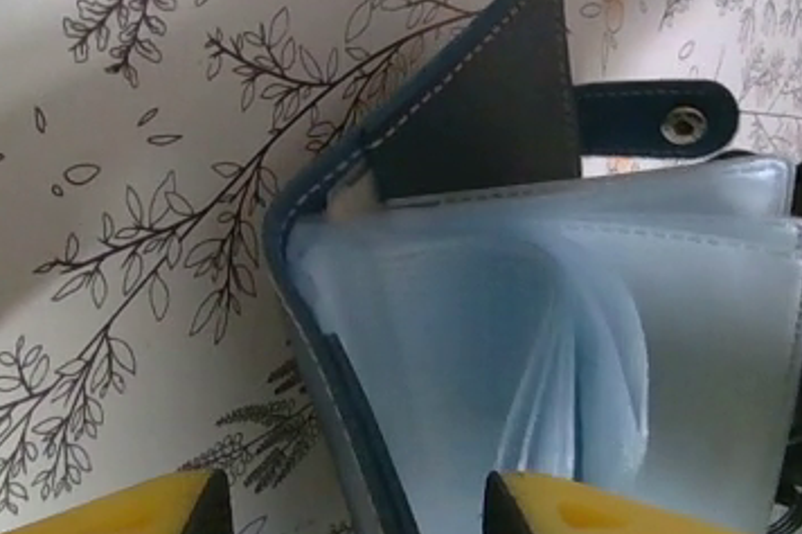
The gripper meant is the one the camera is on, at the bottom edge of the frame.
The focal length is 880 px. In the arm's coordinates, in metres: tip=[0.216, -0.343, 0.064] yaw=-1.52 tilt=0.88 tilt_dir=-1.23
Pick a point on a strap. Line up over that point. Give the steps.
Strap: at (656, 120)
Where the gripper would land: (94, 384)
Gap right in the image ≈ 0.104 m
Gap up in the image ≈ 0.028 m
Image right, in the arm's axes = (cos(yaw), sin(yaw)) = (cos(-1.52), sin(-1.52)) = (0.051, -0.999)
Image up, in the arm's axes = (-sin(yaw), cos(yaw)) = (0.999, 0.051)
Move = gap right × image right + gap up × image up = 0.104 × (0.051, -0.999) + 0.028 × (0.999, 0.051) = (0.033, -0.102) m
Target = tip + move = (0.216, -0.343) + (0.033, -0.102) = (0.249, -0.445) m
Distance to move = √(0.033² + (-0.102)²) = 0.107 m
Already lined up (within 0.02 m)? 0.107 ≥ 0.02, so no
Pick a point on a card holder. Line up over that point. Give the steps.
Card holder: at (505, 111)
Where the gripper would land: (94, 384)
Gap right in the image ≈ 0.064 m
Gap up in the image ≈ 0.034 m
Image right, in the arm's axes = (cos(yaw), sin(yaw)) = (cos(-1.52), sin(-1.52)) = (0.051, -0.999)
Image up, in the arm's axes = (-sin(yaw), cos(yaw)) = (0.999, 0.051)
Move = gap right × image right + gap up × image up = 0.064 × (0.051, -0.999) + 0.034 × (0.999, 0.051) = (0.037, -0.062) m
Target = tip + move = (0.216, -0.343) + (0.037, -0.062) = (0.253, -0.405) m
Distance to move = √(0.037² + (-0.062)²) = 0.072 m
Already lined up (within 0.02 m)? 0.072 ≥ 0.02, so no
